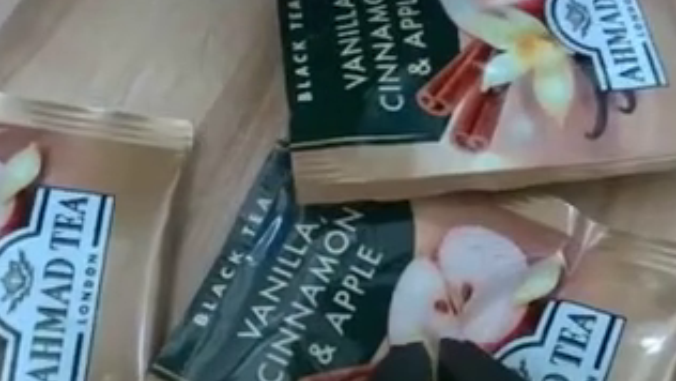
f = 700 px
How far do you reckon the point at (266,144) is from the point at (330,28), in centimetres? Approx. 2.1 centimetres.
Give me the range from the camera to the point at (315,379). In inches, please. Approx. 3.6 inches.
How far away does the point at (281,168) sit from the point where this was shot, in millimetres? Approx. 105 millimetres.
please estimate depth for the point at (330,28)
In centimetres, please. Approx. 11.0 centimetres.
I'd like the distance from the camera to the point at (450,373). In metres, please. Approx. 0.091 metres.
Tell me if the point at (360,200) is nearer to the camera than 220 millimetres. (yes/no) Yes.
